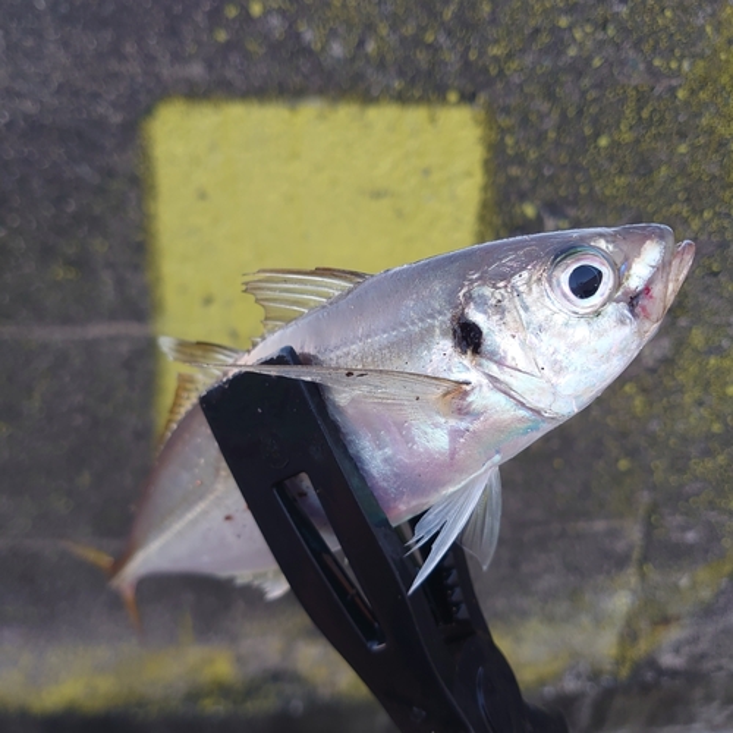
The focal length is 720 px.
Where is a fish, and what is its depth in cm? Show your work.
Position in the image: (412, 387)
Endpoints: (113, 563), (694, 247)
Size in pixels = sqrt((694 - 113)**2 + (563 - 247)**2) = 661 px
True size ~ 12.5 cm
Distance from the camera = focal length * true size / size in pixels = 720 * 12.5 / 661 = 13.6 cm
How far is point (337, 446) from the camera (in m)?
0.138
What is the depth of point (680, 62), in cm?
18.7
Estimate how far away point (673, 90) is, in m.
0.188
